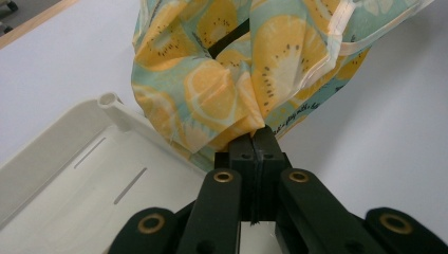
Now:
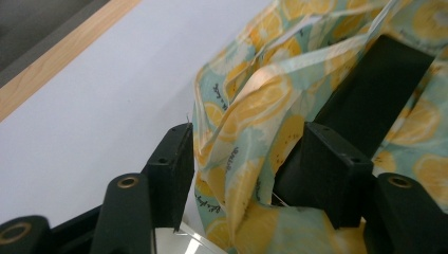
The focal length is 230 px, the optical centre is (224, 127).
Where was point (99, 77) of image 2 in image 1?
[77, 24]
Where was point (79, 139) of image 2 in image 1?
[49, 68]
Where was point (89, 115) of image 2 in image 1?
[61, 51]
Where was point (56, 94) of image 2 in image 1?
[36, 37]
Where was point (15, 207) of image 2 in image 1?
out of view
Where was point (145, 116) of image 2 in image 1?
[111, 50]
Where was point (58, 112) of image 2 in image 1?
[34, 50]
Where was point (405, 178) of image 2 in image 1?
on the gripper
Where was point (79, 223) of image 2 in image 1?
on the gripper
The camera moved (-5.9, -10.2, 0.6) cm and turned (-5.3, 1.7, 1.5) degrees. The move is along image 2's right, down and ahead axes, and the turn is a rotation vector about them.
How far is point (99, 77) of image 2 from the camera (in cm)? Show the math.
Match in image 1: (77, 24)
Lens distortion: small
With the camera's turn undone = (77, 24) rotated by (5.3, -1.7, -1.5) degrees = (57, -1)
Disparity in y = -1 - 77 = -78 px
Pixels from centre = -1 - 127 = -128 px
Depth = (focal length · move down - pixels from centre · move ahead) / disparity = (230 · (-10.2) - (-128) · 0.6) / (-78) = (-2346 - (-76.8)) / (-78) = -2269.2 / (-78) = 29.1 cm
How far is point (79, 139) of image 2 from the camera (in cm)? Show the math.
Match in image 1: (49, 68)
Lens distortion: small
With the camera's turn undone = (49, 68) rotated by (5.3, -1.7, -1.5) degrees = (31, 48)
Disparity in y = 48 - 139 = -91 px
Pixels from centre = 48 - 127 = -79 px
Depth = (focal length · move down - pixels from centre · move ahead) / disparity = (230 · (-10.2) - (-79) · 0.6) / (-91) = (-2346 - (-47.4)) / (-91) = -2298.6 / (-91) = 25.3 cm
